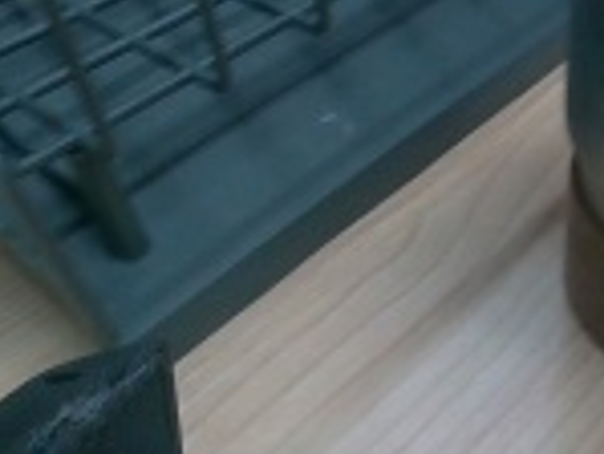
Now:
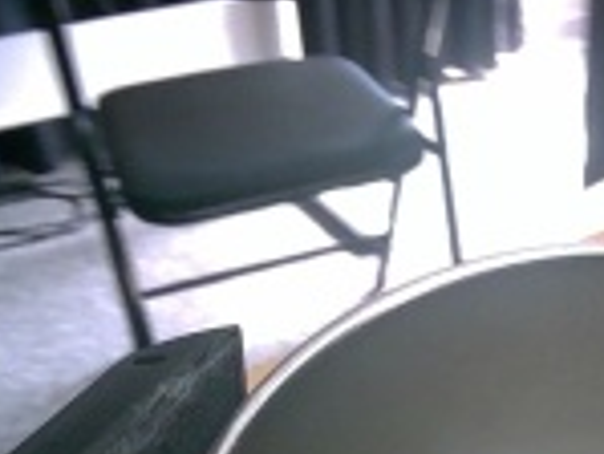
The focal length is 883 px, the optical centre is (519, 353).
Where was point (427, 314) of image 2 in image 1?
moved
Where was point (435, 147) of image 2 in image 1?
out of view
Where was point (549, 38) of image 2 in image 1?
out of view
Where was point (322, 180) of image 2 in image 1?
out of view
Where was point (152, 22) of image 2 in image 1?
out of view
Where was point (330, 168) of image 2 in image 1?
out of view
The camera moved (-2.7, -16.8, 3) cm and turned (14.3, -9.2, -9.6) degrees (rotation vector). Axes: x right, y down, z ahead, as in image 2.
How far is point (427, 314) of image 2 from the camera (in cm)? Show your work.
In image 1: it moved, so can't triangulate
Depth by eye ≈ 8.9 cm
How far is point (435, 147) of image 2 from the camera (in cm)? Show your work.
In image 1: out of view, so can't triangulate
Depth by eye ≈ 111.1 cm
